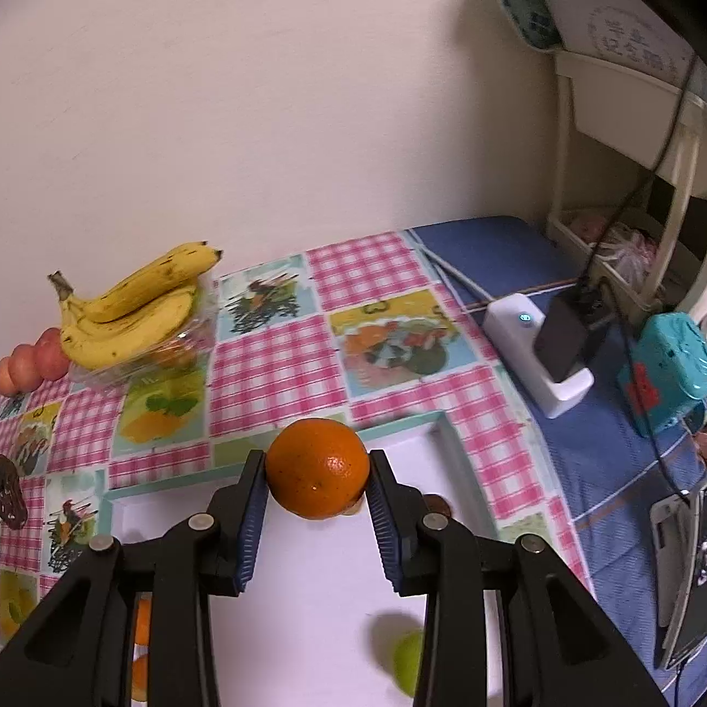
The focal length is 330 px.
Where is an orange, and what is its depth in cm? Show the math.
Pixel: (316, 460)
Endpoints: (265, 468), (368, 468)
Apparent span = 368 - 265 = 103 px
Real span ≈ 3.4 cm
Distance from the camera = focal length * real span / apparent span = 330 * 3.4 / 103 = 10.9 cm
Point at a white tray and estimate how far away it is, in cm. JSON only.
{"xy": [313, 632], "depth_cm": 17.2}
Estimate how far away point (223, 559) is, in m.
0.068
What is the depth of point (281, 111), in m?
0.287
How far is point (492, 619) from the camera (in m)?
0.147
